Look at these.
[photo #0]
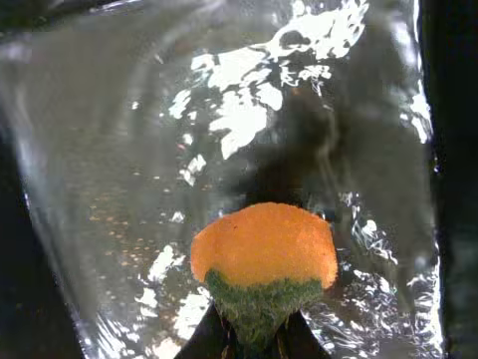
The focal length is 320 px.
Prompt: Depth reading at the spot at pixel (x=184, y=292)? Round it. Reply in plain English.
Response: Somewhere near 15 cm.

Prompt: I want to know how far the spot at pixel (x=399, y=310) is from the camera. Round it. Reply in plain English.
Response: It's about 14 cm away.

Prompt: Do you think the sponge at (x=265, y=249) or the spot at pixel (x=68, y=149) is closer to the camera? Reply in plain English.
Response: I'd say the sponge at (x=265, y=249).

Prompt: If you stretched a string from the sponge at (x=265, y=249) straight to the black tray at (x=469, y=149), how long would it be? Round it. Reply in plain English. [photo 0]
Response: It comes to 8 cm.

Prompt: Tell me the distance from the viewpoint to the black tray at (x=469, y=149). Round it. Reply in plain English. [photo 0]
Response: Its depth is about 10 cm.

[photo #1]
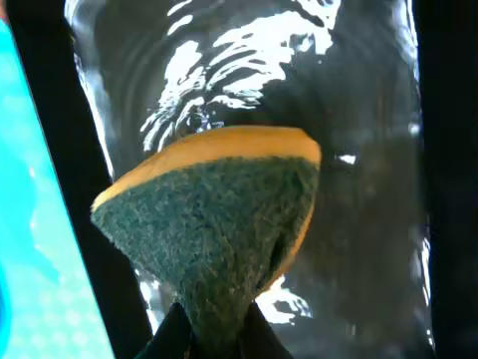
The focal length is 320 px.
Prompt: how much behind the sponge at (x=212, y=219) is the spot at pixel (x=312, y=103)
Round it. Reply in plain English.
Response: It's 10 cm farther away.

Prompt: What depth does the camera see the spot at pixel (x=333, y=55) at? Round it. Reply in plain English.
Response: Approximately 16 cm.

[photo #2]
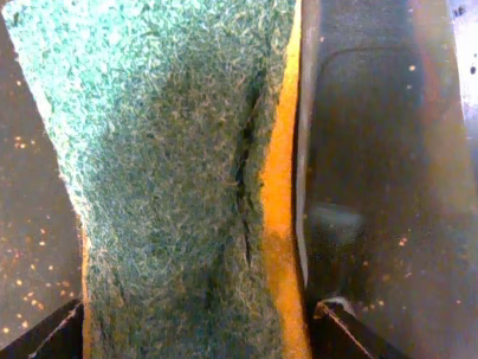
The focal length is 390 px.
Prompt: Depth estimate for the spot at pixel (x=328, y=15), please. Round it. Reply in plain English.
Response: 9 cm.

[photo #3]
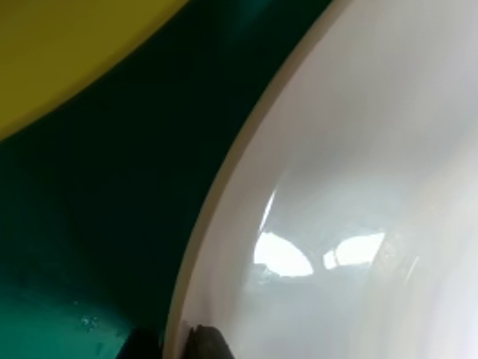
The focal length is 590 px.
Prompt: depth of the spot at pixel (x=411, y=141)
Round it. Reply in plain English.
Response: The camera is 9 cm from the spot at pixel (x=411, y=141).

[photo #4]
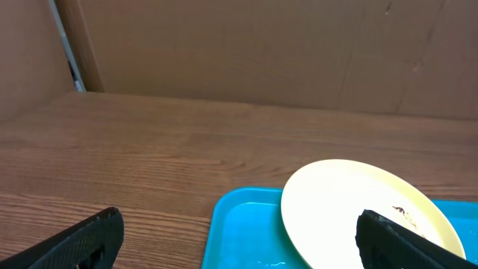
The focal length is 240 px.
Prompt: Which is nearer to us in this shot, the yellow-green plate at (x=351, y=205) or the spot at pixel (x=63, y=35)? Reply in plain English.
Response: The closer one is the yellow-green plate at (x=351, y=205).

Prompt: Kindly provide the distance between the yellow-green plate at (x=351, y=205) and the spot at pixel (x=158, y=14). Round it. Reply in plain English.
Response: It comes to 56 cm.

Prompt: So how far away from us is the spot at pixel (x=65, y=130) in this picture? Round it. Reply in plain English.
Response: 48 cm, roughly.

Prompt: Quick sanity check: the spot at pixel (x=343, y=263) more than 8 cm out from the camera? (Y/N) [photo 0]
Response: Y

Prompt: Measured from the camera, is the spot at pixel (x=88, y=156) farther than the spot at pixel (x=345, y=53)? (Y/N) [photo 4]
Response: N

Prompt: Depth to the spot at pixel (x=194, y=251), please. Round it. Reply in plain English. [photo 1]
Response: The depth is 7 cm.

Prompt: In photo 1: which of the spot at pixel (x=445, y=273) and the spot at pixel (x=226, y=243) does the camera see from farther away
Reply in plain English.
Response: Farther: the spot at pixel (x=445, y=273)

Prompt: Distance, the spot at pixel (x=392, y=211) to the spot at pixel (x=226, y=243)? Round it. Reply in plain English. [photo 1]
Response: roughly 14 cm

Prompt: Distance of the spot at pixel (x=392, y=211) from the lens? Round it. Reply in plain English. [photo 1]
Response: I'd estimate 18 cm.

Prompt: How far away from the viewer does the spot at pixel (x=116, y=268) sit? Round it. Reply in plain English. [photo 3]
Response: About 10 cm from the camera.

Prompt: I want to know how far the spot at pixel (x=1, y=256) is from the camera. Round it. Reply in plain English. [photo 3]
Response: About 9 cm.

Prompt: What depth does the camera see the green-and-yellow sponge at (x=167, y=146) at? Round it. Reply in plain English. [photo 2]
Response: About 9 cm.

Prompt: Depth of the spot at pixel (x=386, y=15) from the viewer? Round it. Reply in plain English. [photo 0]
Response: 11 cm, roughly.

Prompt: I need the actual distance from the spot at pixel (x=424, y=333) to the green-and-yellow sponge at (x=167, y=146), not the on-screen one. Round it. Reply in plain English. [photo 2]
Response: Best guess: 8 cm.

